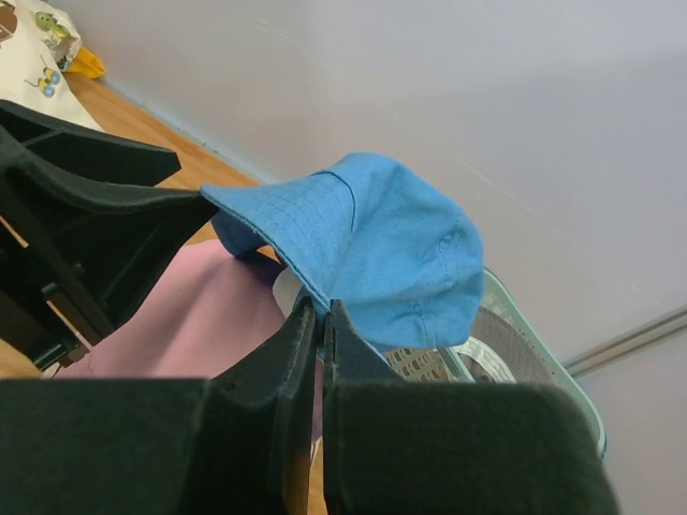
In this photo, of the spot at [563, 350] and the spot at [636, 469], the one closer to the camera is the spot at [636, 469].
The spot at [488, 496] has a depth from the camera of 28 mm.
The spot at [164, 337] has a depth from the camera of 264 mm.
The camera sees the spot at [283, 485] at a depth of 66 mm.
